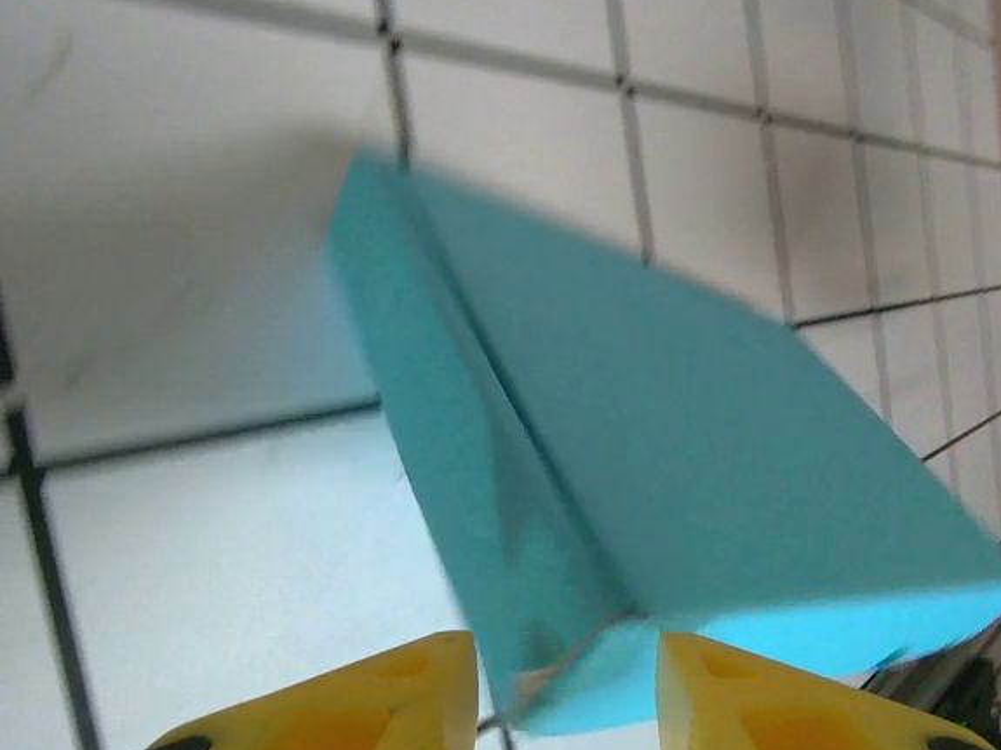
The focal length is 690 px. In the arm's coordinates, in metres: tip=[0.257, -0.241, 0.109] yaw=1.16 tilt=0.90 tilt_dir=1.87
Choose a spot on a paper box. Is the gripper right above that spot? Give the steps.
Paper box: at (697, 496)
Where the gripper would land: (518, 649)
Error right in the image: about 0.041 m
Error up in the image: about 0.021 m
Image right, in the arm's axes = (cos(yaw), sin(yaw)) = (cos(1.16), sin(1.16)) = (0.399, 0.917)
Image up, in the arm's axes = (-sin(yaw), cos(yaw)) = (-0.917, 0.399)
Move = error right * image right + error up * image up = 0.041 * (0.399, 0.917) + 0.021 * (-0.917, 0.399) = (-0.003, 0.046) m
Target = tip + move = (0.257, -0.241) + (-0.003, 0.046) = (0.254, -0.195) m
Distance to move = sqrt((-0.003)^2 + 0.046^2) = 0.046 m
Lined up (within 0.02 m)? 0.046 >= 0.02, so no
